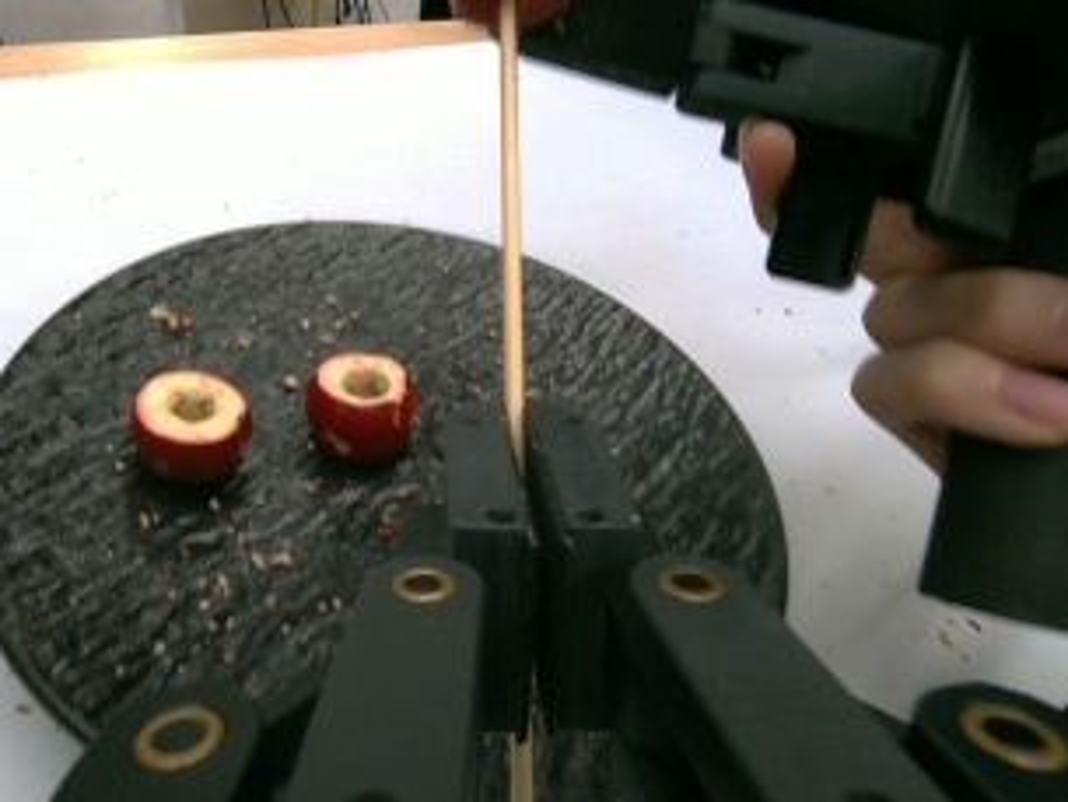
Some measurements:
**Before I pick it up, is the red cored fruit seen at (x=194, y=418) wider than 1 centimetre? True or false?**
True.

